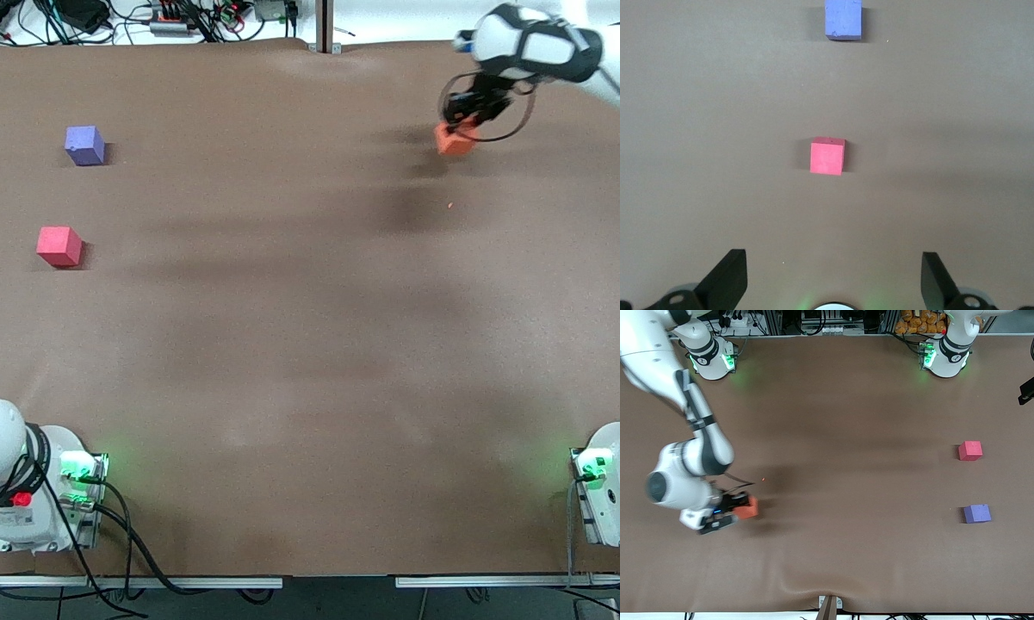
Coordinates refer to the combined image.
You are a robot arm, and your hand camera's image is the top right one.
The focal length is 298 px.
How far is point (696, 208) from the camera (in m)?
0.66
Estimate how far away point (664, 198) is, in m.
0.65
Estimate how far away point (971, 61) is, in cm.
56.6
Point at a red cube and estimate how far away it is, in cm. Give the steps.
Location: (827, 156)
Endpoints: (810, 154), (843, 157)
Size in pixels = sqrt((843 - 810)^2 + (157 - 154)^2) = 33 px
True size ≈ 6.4 cm
Depth = focal length * true size / size in pixels = 298 * 6.4 / 33 = 57.8 cm
